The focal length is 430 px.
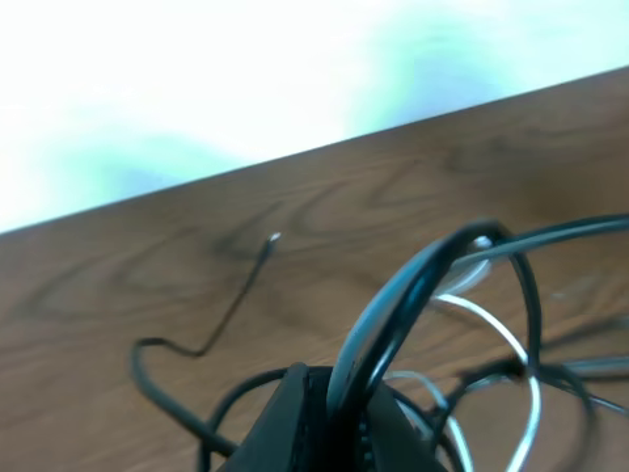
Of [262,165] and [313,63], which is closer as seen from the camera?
[313,63]

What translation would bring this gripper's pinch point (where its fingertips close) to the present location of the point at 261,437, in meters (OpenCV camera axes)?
(-0.011, -0.004, -0.032)

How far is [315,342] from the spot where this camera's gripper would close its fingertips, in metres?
0.366

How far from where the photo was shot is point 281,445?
62mm

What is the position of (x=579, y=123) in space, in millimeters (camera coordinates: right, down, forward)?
(428, -181, 663)

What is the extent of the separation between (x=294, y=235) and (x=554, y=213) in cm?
36.0

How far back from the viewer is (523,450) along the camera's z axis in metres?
0.415

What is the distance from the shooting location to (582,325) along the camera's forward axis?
0.488 m

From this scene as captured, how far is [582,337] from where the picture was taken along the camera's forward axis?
1.576ft

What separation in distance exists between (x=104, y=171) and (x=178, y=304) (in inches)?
6.48

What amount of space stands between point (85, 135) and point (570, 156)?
0.643 metres

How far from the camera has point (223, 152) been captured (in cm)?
51.6

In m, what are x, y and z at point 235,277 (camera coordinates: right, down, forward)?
(-0.088, 0.046, 0.481)

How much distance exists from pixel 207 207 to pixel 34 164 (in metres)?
0.177

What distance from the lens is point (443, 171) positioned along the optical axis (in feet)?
1.920

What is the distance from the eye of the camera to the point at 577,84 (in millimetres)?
711

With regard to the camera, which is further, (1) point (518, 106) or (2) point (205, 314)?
(1) point (518, 106)

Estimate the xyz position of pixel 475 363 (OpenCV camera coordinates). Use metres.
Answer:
(0.175, 0.139, 0.455)

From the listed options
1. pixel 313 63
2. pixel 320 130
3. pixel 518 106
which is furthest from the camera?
pixel 518 106

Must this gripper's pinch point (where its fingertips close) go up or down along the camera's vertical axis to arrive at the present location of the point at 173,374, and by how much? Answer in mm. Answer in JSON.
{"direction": "down", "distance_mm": 102}

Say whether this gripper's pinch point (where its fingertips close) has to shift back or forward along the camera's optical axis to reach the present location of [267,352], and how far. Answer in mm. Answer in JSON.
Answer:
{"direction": "forward", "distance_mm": 348}

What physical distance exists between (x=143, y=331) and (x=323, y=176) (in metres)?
0.282

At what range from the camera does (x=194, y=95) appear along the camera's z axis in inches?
16.92

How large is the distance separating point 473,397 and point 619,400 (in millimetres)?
168

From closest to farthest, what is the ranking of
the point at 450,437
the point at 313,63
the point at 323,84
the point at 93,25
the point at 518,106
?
1. the point at 93,25
2. the point at 450,437
3. the point at 313,63
4. the point at 323,84
5. the point at 518,106

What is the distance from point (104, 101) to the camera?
0.396 meters

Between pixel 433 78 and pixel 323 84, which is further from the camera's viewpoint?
pixel 433 78
